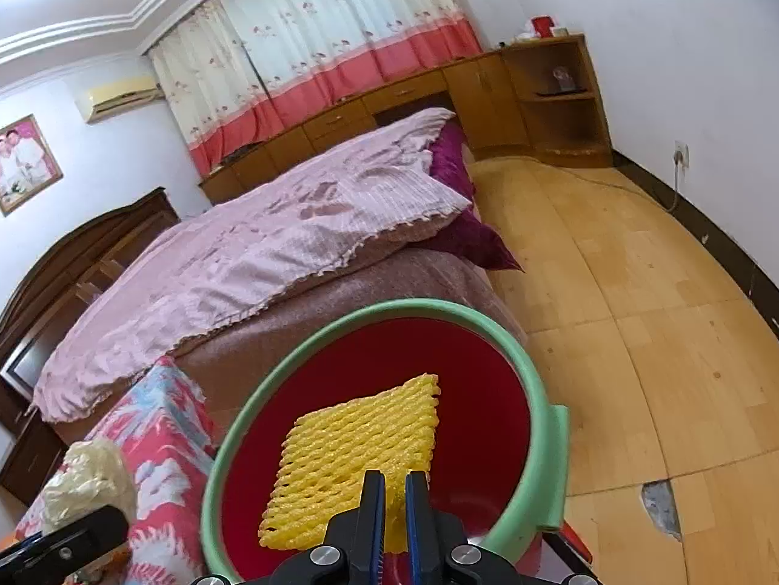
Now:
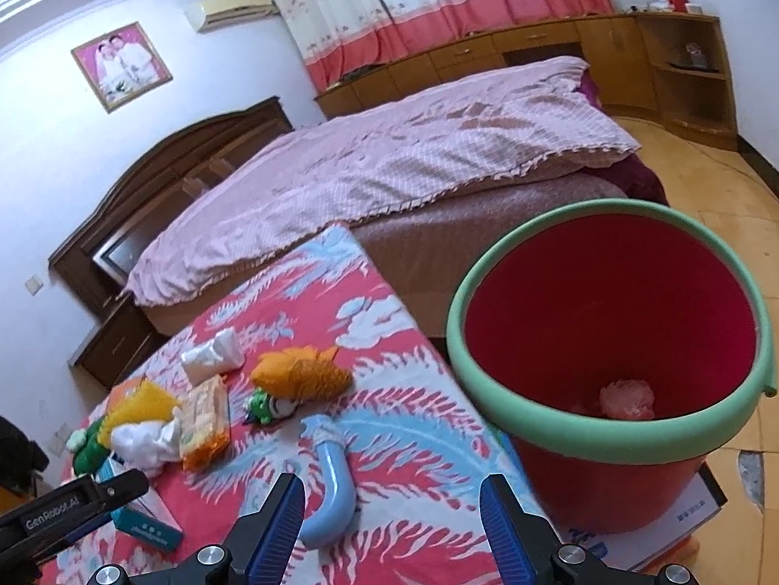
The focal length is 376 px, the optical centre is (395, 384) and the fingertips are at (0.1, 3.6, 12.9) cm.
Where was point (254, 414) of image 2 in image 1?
[80, 576]
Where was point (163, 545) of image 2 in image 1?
out of view
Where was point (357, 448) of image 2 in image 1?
out of view
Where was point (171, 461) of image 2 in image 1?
out of view
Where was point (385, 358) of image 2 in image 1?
[149, 533]
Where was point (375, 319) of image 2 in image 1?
[151, 488]
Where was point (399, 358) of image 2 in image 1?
[156, 535]
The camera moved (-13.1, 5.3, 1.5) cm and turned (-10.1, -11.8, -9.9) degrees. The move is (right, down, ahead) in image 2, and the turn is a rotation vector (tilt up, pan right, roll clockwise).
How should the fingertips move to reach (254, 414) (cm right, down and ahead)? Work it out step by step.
Same point in image 1: (80, 576)
Lens distortion: too large to triangulate
Depth ≈ 24.6 cm
Right of the camera ≈ -9.8 cm
Down from the camera ≈ 2.0 cm
Offset = (right, down, depth) - fingertips = (-9.8, 2.0, 24.6) - (0.1, 3.6, 12.9) = (-9.9, -1.6, 11.7) cm
Between the fingers? no
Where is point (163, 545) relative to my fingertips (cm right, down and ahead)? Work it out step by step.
Same point in image 1: out of view, so can't triangulate
Depth ≈ 20.3 cm
Right of the camera ≈ -15.8 cm
Down from the camera ≈ 10.9 cm
Offset = (right, down, depth) - fingertips = (-15.8, 10.9, 20.3) - (0.1, 3.6, 12.9) = (-15.9, 7.3, 7.4) cm
Between the fingers? no
